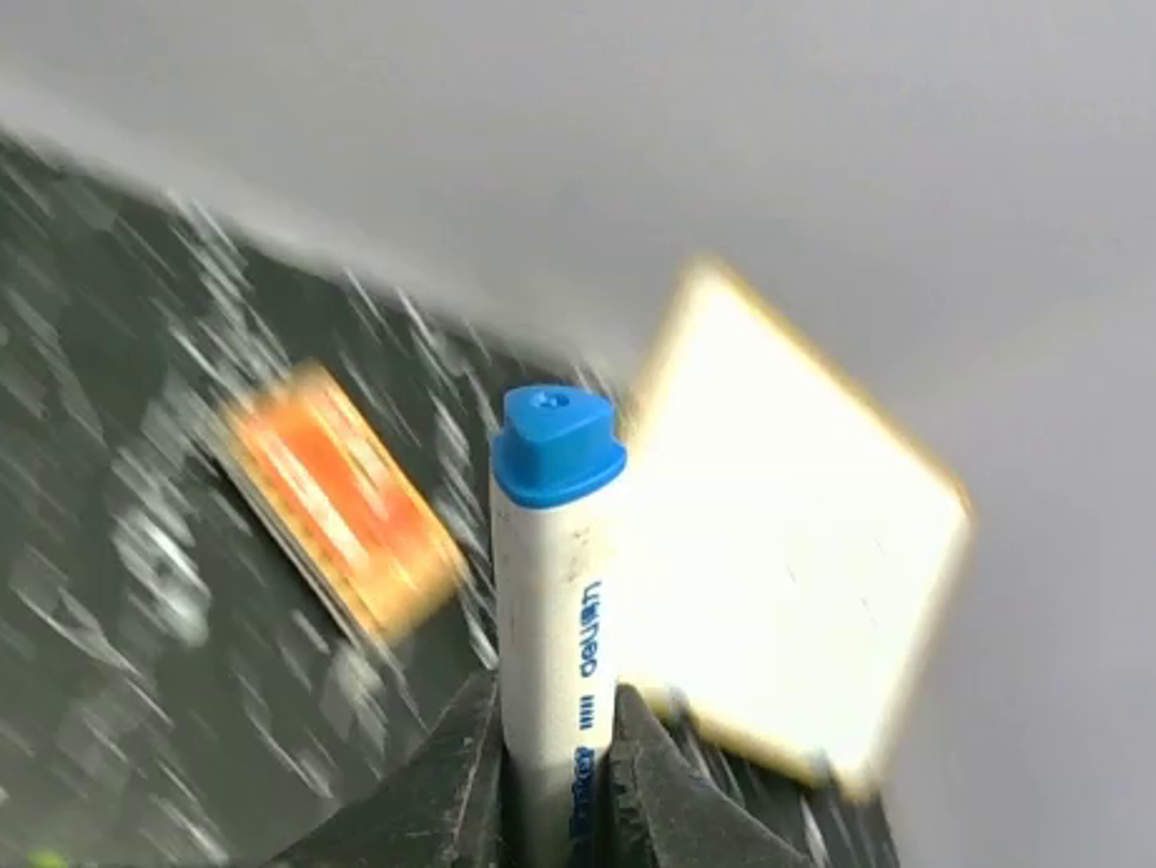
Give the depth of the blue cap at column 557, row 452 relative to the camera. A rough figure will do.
0.09 metres
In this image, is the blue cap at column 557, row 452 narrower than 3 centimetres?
yes
